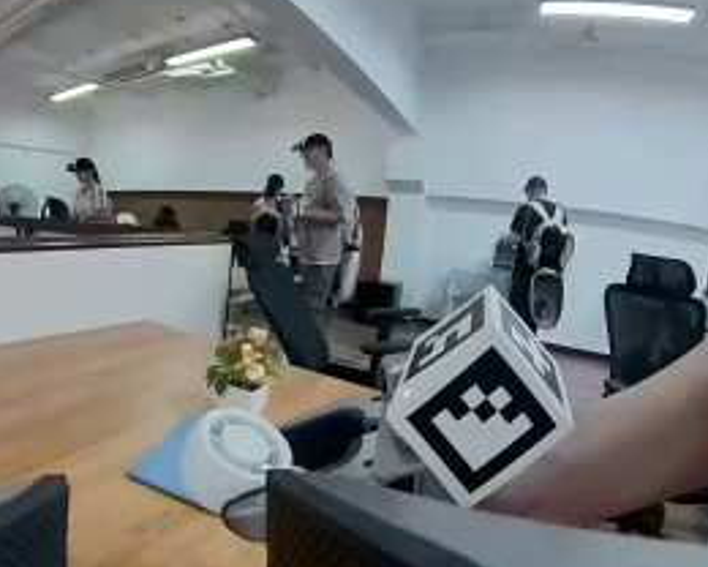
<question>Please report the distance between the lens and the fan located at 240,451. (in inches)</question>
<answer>10.0 in</answer>
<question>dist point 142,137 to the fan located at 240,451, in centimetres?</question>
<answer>625.8 cm</answer>
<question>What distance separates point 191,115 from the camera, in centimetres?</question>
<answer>532.8 cm</answer>
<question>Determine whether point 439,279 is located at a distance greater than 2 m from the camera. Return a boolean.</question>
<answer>true</answer>
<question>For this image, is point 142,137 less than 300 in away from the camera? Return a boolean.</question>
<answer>true</answer>
